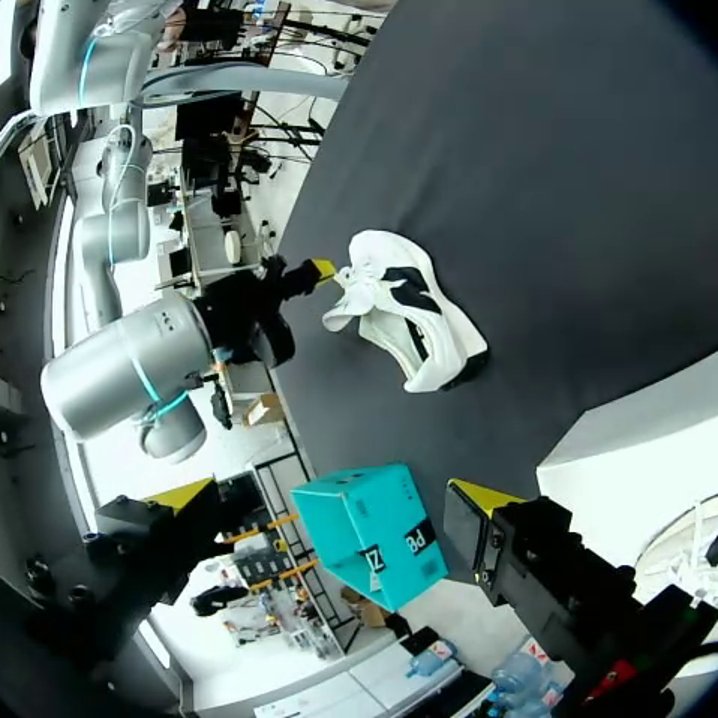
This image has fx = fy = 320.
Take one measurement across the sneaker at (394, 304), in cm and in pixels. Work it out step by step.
True size ≈ 23.7 cm
Edges: (348, 269), (478, 369)
Size in pixels = √((478 − 348)² + (369 − 269)²) = 164 px
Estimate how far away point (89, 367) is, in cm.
23.6
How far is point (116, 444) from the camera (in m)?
2.722
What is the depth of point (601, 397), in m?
0.252
